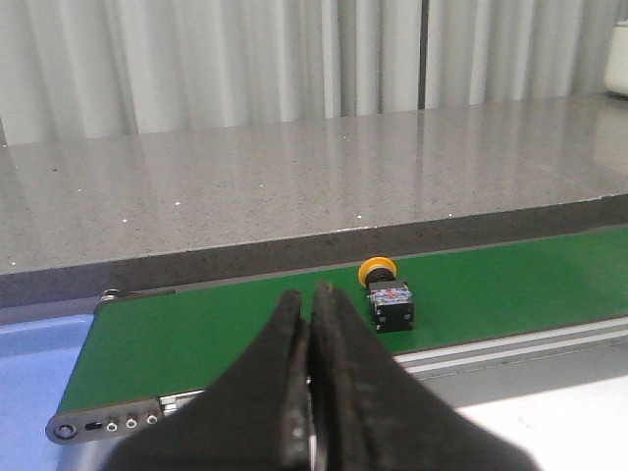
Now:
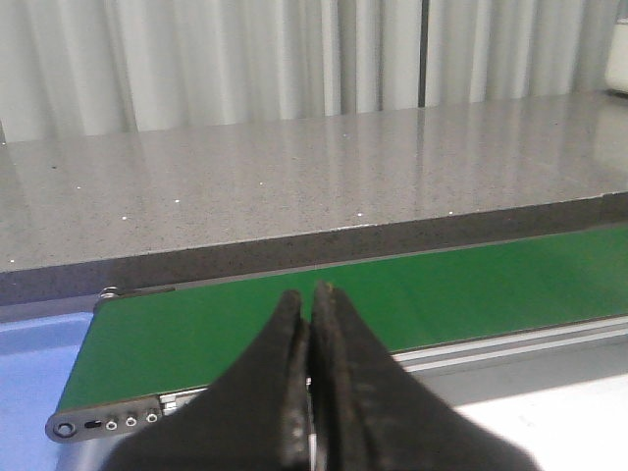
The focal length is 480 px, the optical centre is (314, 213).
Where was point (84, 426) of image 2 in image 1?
[85, 428]
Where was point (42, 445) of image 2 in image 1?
[43, 447]
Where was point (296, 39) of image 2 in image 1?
[296, 42]
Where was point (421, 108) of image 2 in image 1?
[421, 110]
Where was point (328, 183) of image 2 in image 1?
[328, 185]
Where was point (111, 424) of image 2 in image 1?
[111, 426]
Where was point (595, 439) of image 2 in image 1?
[593, 440]
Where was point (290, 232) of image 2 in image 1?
[290, 234]
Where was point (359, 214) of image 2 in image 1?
[359, 216]
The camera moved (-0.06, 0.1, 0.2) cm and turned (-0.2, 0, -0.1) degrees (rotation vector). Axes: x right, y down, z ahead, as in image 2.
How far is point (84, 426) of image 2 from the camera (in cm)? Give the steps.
In image 1: (85, 428)
Lens distortion: small
Without the rotation = (85, 428) rotated by (0.2, 0, 0.1) degrees = (85, 426)
Shift in x = 85 - 84 = 1 px, too small to triangulate
Depth by eye ≈ 35.9 cm
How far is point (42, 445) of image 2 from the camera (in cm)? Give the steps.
In image 1: (43, 447)
Lens distortion: small
Without the rotation = (43, 447) rotated by (0.2, 0, 0.1) degrees = (43, 444)
Shift in x = 43 - 42 = 1 px, too small to triangulate
Depth by eye ≈ 40.8 cm
